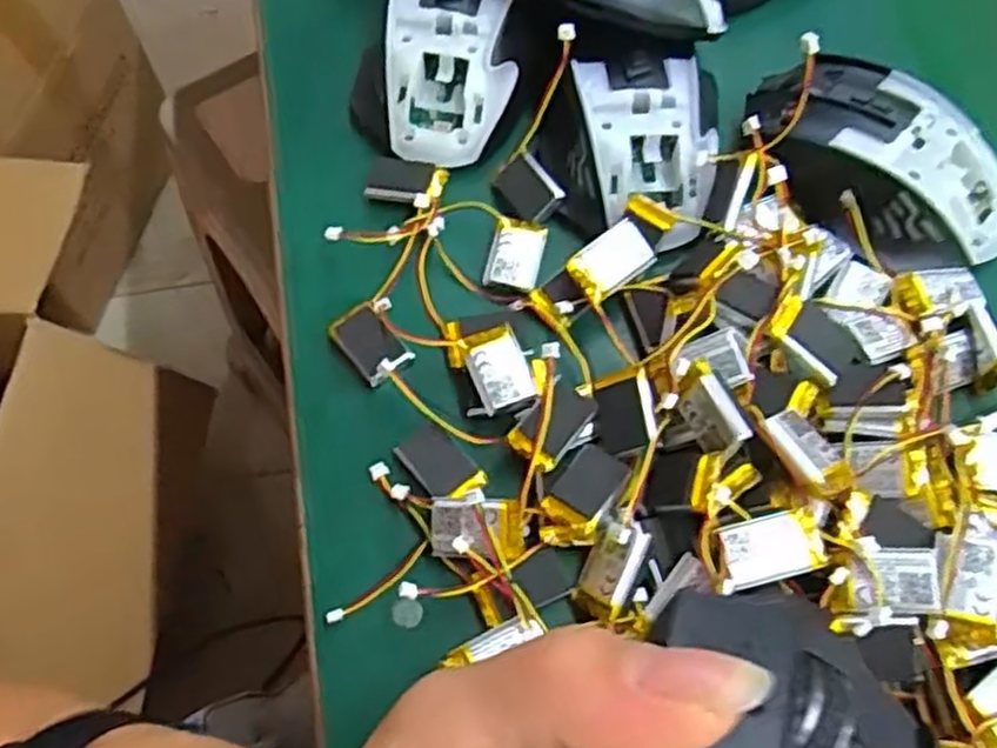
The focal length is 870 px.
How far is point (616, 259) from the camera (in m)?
0.332
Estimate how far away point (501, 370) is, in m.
0.317
